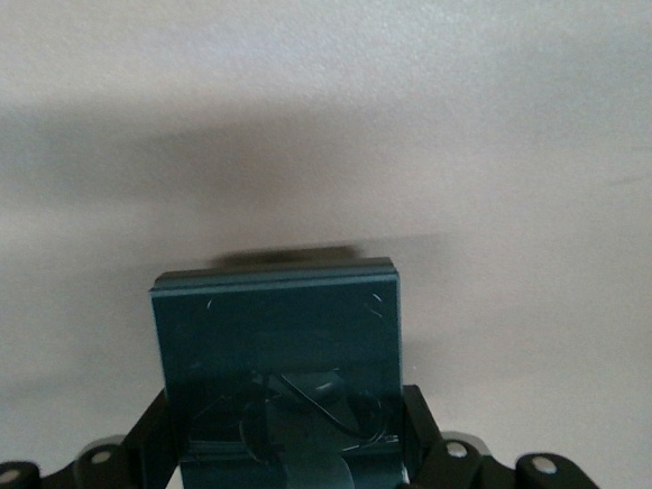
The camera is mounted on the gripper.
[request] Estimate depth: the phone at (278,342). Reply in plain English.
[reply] I'd say 125mm.
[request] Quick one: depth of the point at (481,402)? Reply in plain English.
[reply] 179mm.
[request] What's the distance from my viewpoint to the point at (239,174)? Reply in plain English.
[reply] It's roughly 140mm from the lens.
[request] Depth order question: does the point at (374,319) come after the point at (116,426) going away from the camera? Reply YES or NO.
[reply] NO
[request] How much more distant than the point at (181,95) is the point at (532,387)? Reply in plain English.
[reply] The gap is 50mm.
